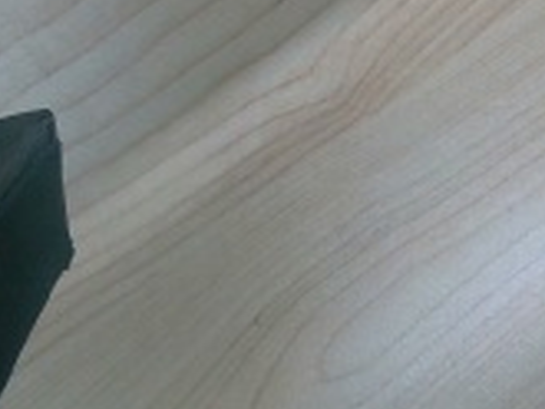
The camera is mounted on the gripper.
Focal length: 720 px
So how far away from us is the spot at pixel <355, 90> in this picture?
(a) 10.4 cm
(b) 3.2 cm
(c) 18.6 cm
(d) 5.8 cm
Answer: (c)
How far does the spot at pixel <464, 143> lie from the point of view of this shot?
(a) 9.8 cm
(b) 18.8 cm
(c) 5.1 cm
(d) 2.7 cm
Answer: (b)
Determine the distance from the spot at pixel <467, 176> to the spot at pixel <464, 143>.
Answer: 0.9 cm.
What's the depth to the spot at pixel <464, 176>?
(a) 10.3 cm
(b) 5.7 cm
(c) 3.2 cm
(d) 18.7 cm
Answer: (d)
